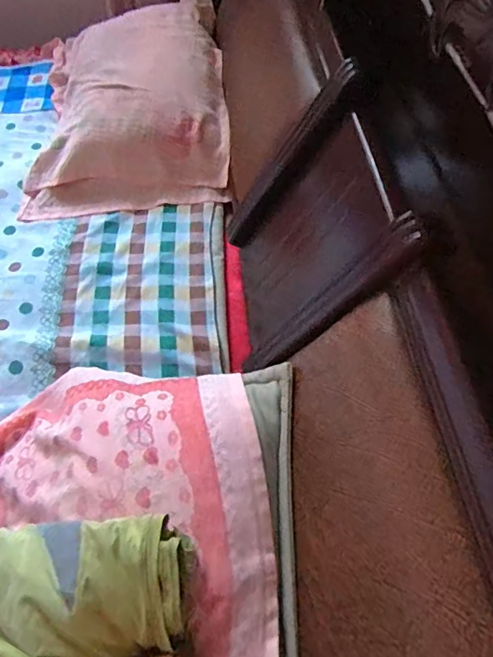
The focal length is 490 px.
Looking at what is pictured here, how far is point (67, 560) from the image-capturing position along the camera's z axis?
536 mm

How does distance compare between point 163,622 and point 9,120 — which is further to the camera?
point 9,120

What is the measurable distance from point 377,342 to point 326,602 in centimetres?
26.5

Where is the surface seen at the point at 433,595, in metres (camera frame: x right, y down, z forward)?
(0.149, 0.211, 0.425)

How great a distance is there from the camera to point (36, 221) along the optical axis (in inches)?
37.57

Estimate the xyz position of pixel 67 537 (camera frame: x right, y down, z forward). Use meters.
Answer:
(-0.191, 0.220, 0.548)

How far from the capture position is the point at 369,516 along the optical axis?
0.493m

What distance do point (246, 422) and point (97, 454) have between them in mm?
182

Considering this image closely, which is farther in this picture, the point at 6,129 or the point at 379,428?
the point at 6,129

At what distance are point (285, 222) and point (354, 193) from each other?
0.402 ft

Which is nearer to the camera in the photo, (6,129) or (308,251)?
(308,251)

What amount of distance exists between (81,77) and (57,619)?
993mm

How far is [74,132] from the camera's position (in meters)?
0.952

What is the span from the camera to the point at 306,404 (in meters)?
0.595

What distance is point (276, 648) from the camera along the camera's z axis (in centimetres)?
54.6

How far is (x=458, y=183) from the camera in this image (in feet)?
2.105

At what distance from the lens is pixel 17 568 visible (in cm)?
54.0

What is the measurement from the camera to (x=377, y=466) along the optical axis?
0.492m

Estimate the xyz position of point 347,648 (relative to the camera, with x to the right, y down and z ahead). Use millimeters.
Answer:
(94, 295, 499)

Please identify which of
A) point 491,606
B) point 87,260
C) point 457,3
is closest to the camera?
point 491,606

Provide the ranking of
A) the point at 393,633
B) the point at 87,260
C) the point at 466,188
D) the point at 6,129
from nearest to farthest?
the point at 393,633, the point at 466,188, the point at 87,260, the point at 6,129

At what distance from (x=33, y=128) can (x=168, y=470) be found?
897mm

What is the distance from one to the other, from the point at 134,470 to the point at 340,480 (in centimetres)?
23.0
